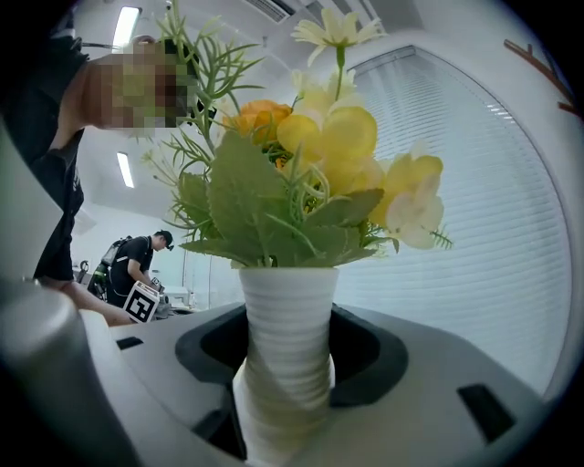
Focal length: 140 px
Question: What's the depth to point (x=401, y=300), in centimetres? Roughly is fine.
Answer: 28 centimetres

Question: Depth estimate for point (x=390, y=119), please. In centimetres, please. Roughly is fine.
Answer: 34 centimetres

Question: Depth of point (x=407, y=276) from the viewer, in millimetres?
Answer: 284 millimetres

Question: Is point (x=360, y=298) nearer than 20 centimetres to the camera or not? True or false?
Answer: false

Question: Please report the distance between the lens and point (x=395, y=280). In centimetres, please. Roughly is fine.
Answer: 30 centimetres

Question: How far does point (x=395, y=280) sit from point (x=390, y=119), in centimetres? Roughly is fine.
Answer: 54 centimetres

